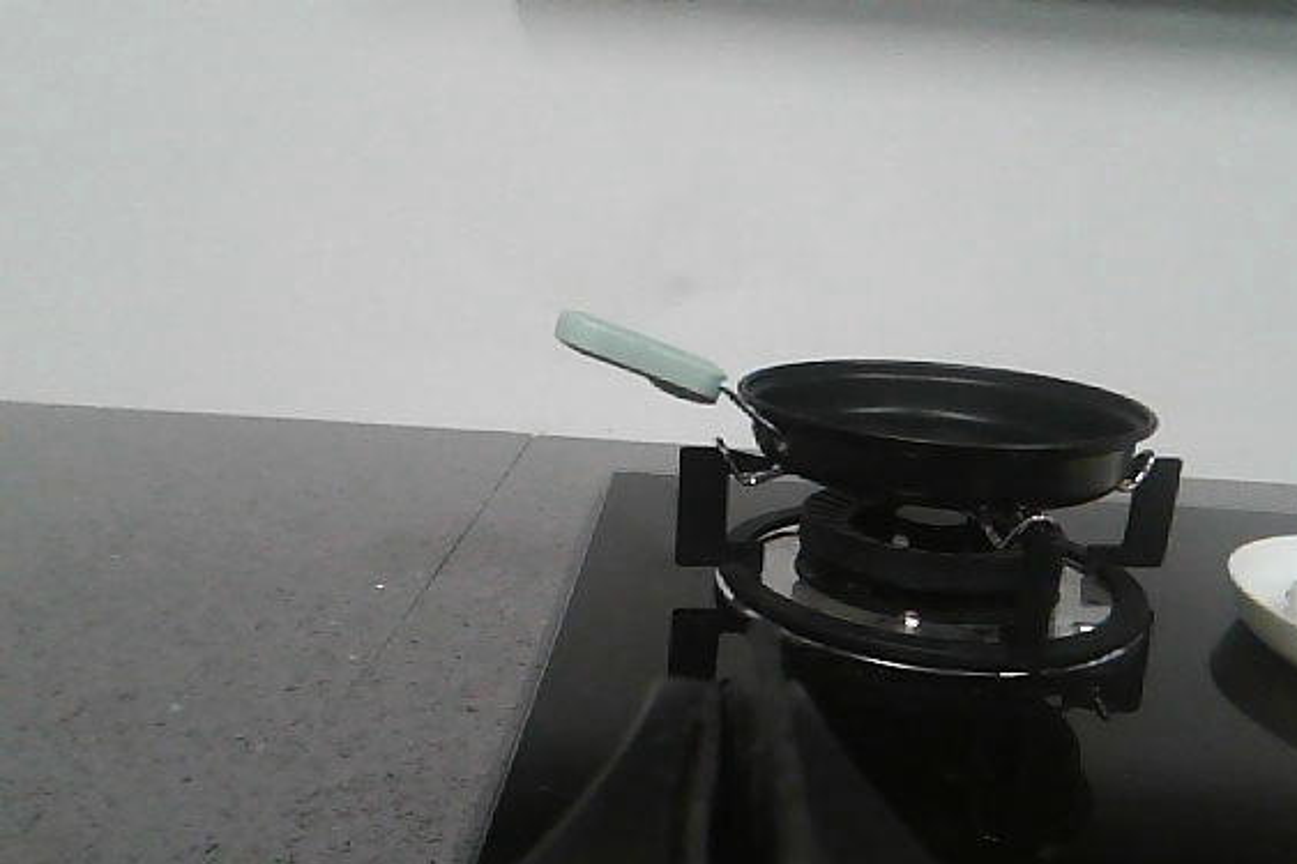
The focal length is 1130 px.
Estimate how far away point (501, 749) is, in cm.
34.3
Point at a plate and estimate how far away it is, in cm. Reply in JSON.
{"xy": [1268, 565], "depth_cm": 48.6}
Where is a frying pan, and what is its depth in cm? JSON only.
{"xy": [1056, 450], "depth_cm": 39.9}
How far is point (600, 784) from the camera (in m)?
0.094
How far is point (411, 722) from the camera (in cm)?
35.5
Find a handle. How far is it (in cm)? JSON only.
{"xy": [683, 374], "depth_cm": 37.2}
